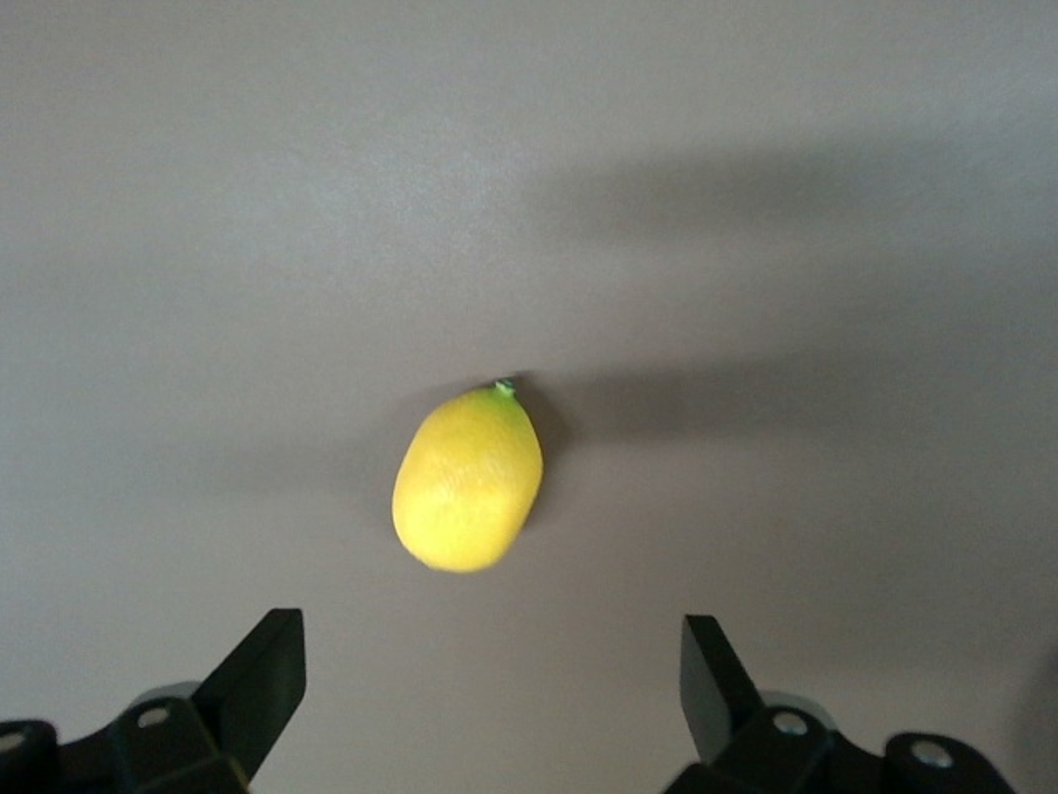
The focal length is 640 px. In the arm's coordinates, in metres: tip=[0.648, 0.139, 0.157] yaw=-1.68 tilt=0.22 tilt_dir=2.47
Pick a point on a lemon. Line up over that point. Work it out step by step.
Lemon: at (471, 470)
Where the gripper would land: (546, 458)
Offset right in the image: about -0.029 m
Offset up in the image: about 0.003 m
Image right, in the arm's axes = (cos(yaw), sin(yaw)) = (cos(-1.68), sin(-1.68)) = (-0.109, -0.994)
Image up, in the arm's axes = (-sin(yaw), cos(yaw)) = (0.994, -0.109)
Move = offset right * image right + offset up * image up = -0.029 * (-0.109, -0.994) + 0.003 * (0.994, -0.109) = (0.006, 0.028) m
New position = tip + move = (0.648, 0.139) + (0.006, 0.028) = (0.654, 0.167) m
Distance to move = sqrt(0.006^2 + 0.028^2) = 0.029 m
Lined up before moving (within 0.02 m)? 0.029 >= 0.02, so no
